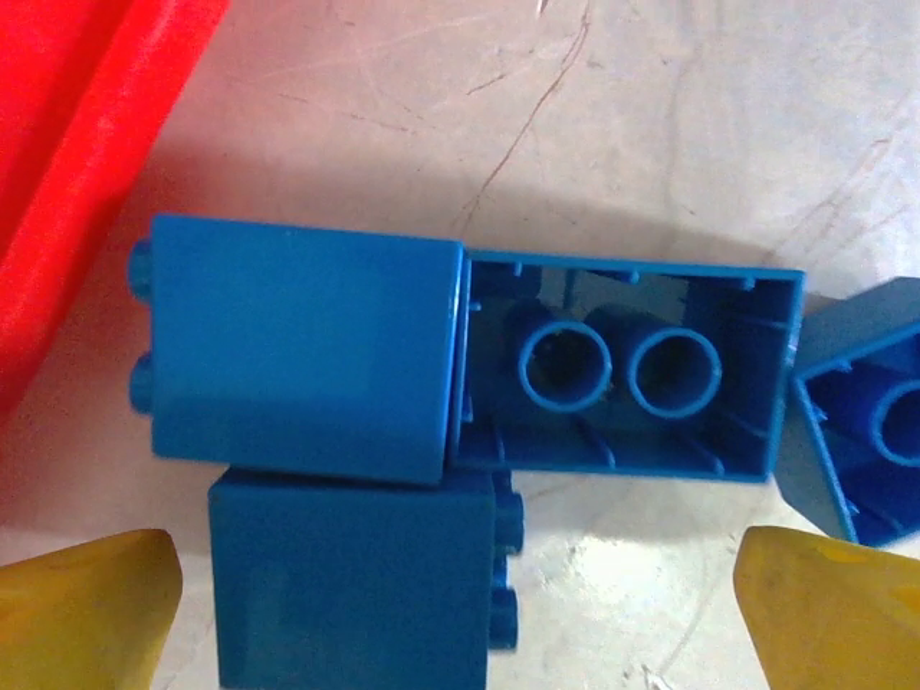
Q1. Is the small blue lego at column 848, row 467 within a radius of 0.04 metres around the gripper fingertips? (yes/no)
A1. No

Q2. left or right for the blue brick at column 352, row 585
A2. Left

